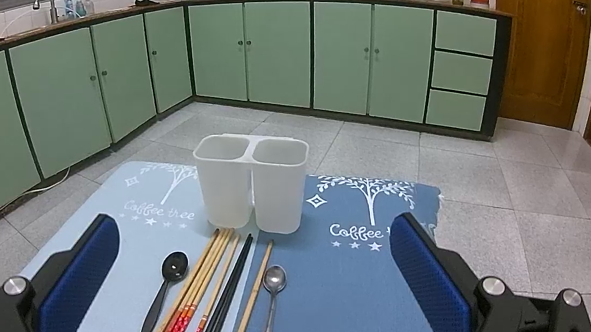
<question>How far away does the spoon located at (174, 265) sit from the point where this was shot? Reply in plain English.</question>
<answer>Somewhere near 39.0 centimeters.</answer>
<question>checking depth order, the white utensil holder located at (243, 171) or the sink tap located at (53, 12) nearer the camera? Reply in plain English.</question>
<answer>the white utensil holder</answer>
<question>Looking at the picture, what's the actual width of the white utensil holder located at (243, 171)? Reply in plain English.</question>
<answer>About 14.2 centimeters across.</answer>
